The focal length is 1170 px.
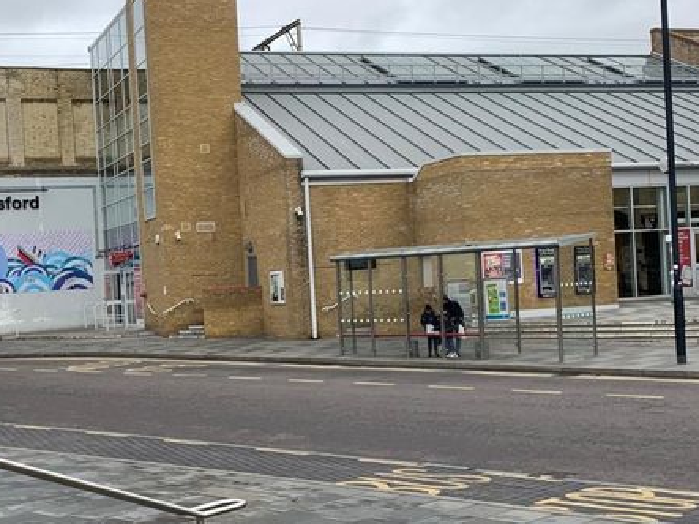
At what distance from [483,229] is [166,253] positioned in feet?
39.5

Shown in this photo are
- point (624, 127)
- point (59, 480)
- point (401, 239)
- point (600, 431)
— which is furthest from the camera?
point (624, 127)

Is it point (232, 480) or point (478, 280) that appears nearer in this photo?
point (232, 480)

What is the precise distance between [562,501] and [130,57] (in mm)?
34083

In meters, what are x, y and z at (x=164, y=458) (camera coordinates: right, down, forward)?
(-2.17, 2.30, 13.59)

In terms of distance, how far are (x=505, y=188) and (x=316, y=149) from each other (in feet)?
22.2

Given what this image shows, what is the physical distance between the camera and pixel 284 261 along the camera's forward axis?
1372 inches

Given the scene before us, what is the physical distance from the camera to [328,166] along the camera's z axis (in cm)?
3485

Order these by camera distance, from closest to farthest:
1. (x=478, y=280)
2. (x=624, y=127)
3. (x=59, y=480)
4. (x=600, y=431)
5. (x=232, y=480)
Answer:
1. (x=59, y=480)
2. (x=232, y=480)
3. (x=600, y=431)
4. (x=478, y=280)
5. (x=624, y=127)

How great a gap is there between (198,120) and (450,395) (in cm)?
2192

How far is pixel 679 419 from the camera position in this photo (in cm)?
1552

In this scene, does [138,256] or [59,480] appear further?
[138,256]

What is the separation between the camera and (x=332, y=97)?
142 feet

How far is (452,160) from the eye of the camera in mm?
32775

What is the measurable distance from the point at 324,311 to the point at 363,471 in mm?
21815

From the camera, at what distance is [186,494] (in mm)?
10944

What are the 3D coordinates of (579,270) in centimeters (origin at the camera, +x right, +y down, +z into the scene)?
(577, 23, 2993)

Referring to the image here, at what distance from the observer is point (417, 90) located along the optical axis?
4578 centimetres

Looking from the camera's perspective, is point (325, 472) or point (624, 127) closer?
point (325, 472)

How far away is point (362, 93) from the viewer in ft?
146

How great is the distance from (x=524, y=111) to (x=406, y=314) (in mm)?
17610

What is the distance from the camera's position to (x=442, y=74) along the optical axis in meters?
48.6

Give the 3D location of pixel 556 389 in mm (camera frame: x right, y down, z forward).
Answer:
(3482, 2154, 20033)
